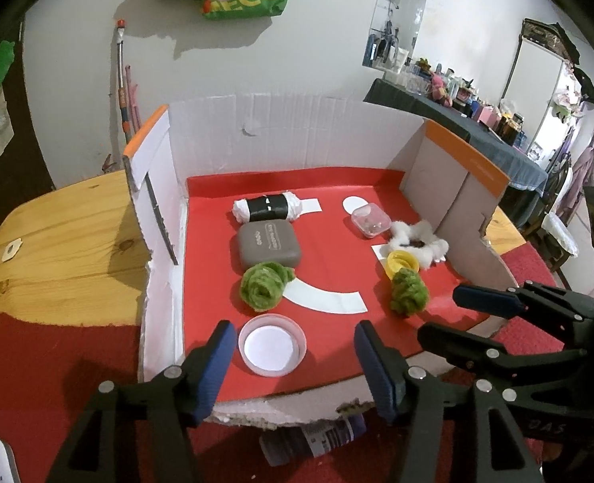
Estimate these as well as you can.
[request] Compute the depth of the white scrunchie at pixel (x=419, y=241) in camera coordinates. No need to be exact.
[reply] Roughly 228 millimetres.
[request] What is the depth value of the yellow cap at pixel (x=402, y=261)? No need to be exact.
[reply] Roughly 206 millimetres.
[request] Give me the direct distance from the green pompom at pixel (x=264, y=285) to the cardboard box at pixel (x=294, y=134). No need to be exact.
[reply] Roughly 159 millimetres.
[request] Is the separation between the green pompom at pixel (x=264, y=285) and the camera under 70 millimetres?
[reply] No.
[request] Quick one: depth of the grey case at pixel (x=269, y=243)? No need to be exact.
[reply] Roughly 189 millimetres.
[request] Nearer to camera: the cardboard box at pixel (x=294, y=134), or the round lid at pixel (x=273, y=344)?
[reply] The round lid.
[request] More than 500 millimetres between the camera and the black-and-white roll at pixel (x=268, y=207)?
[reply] No.
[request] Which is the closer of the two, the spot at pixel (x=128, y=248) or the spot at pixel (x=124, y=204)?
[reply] The spot at pixel (x=128, y=248).
